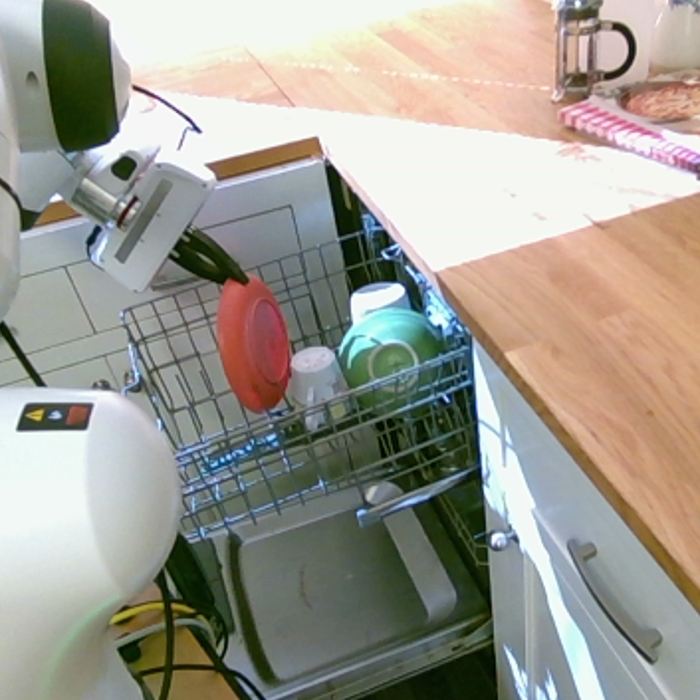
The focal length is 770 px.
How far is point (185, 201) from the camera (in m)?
0.953
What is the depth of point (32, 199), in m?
0.844
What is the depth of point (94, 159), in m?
0.932
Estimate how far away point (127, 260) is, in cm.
100.3
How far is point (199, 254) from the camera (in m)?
0.998
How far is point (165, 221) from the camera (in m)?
0.970
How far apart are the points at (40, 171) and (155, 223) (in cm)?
15.7
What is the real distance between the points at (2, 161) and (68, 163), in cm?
6.6
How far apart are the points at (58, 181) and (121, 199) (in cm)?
9.2
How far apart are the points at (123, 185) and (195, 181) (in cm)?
8.5
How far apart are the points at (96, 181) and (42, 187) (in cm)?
8.8
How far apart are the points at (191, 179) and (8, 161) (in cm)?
19.5
